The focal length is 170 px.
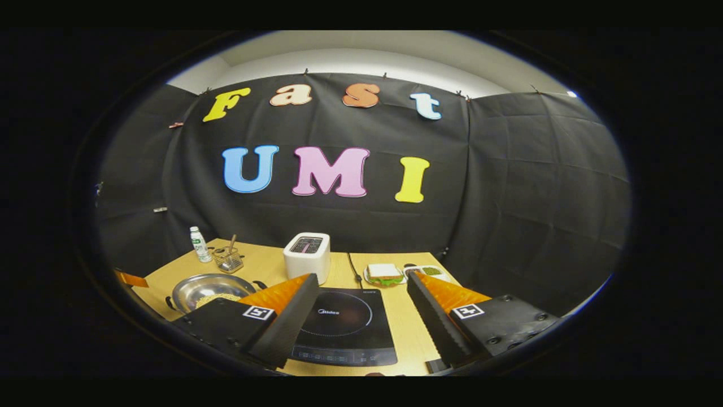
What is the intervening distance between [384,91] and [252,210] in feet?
3.65

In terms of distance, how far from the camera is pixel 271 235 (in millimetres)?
895

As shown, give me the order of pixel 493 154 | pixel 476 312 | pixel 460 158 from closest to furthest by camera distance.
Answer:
pixel 476 312
pixel 493 154
pixel 460 158

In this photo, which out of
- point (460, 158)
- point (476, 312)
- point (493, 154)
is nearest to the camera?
point (476, 312)

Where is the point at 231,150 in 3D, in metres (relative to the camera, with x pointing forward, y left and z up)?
(0.669, 0.760, 0.442)

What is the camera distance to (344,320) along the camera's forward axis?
32.9 centimetres

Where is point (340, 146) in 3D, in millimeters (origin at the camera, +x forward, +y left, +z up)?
(797, 107, 406)

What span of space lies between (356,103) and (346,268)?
3.113ft

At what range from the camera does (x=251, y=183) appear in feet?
2.62

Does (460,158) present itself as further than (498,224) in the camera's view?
Yes

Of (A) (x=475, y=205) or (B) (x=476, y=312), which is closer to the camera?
(B) (x=476, y=312)

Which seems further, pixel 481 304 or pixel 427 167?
pixel 427 167

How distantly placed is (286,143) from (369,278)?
840 mm

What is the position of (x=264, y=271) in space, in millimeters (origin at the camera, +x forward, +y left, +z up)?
(569, 392, -249)

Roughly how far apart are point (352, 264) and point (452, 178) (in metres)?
0.79

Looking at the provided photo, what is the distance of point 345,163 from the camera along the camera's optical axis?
82.4 centimetres

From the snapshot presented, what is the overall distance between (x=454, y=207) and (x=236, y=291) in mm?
1178

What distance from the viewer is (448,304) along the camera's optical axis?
82mm

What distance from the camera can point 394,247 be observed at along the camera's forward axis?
97.9cm

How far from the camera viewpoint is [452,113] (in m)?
0.78

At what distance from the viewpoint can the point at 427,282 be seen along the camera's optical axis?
11.7cm

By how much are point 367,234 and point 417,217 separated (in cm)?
30.6

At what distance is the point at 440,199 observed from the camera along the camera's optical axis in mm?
925
